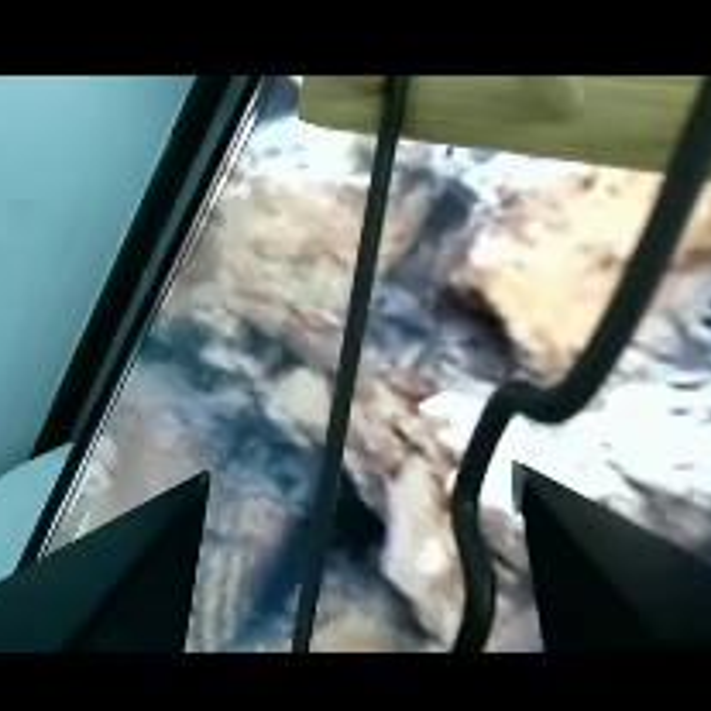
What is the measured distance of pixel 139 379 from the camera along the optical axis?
0.738ft

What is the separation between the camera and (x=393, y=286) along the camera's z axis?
194mm

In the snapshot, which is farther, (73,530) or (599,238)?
(73,530)

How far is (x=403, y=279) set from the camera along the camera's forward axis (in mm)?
192

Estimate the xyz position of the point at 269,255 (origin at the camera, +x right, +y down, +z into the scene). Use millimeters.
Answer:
(-21, -25, 206)

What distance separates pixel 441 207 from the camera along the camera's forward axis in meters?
0.19

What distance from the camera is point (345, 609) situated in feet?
0.68

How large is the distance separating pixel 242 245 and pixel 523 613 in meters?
0.11

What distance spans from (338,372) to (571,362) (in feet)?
0.18

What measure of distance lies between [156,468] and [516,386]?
10.3 cm

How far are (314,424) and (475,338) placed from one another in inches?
1.83

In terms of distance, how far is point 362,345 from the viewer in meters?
0.20

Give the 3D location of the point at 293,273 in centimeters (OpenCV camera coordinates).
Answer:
(-1.5, -2.0, 20.4)

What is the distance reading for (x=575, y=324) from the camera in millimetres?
178

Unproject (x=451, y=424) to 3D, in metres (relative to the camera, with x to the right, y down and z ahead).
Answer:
(0.022, 0.016, 0.191)

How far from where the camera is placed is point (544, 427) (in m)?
0.18

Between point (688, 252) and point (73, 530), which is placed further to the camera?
point (73, 530)

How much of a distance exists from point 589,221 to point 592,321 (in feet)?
0.07

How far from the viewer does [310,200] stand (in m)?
0.20

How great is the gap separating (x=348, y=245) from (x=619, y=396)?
0.232 ft
